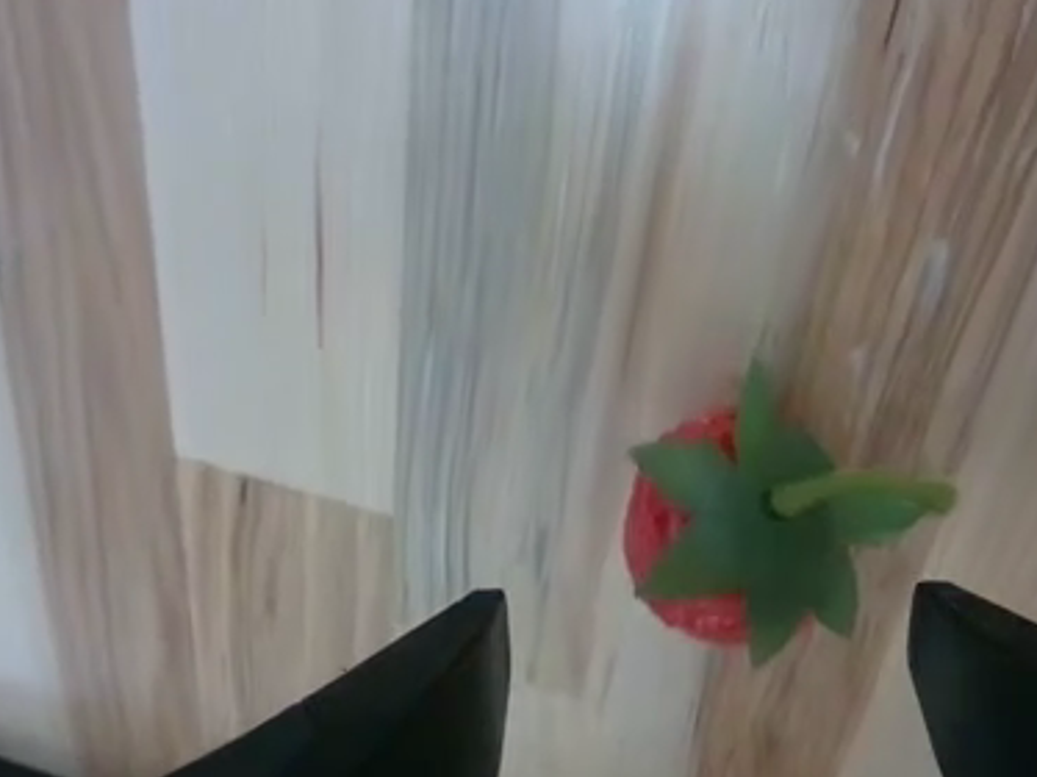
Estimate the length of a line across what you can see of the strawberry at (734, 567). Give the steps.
Physical span ≈ 3.2 cm
Edges: (691, 637), (814, 442)
Span in pixels = sqrt((814 - 691)^2 + (637 - 442)^2) = 231 px
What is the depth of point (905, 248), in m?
0.119
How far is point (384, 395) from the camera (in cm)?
14.8
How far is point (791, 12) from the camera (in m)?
0.109
